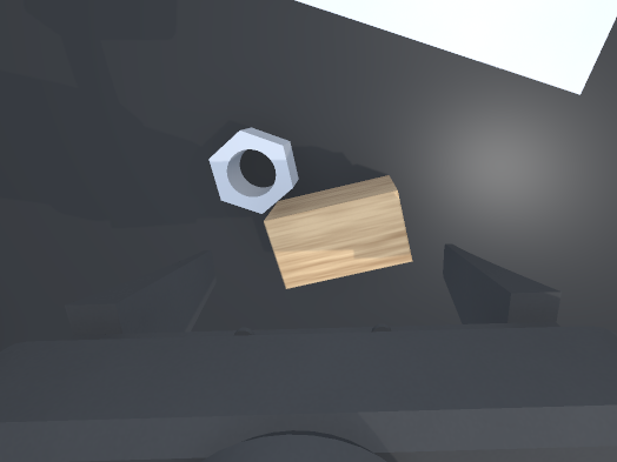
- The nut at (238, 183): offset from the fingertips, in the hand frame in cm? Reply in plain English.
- To get to the nut at (238, 183): 5.1 cm to the left, 2.6 cm up and 4.0 cm forward.
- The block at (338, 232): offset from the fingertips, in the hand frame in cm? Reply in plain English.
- To get to the block at (338, 232): 0.4 cm to the right, 0.8 cm up and 1.7 cm forward.
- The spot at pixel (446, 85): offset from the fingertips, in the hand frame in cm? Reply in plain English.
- To get to the spot at pixel (446, 85): 6.2 cm to the right, 7.8 cm up and 5.2 cm forward.
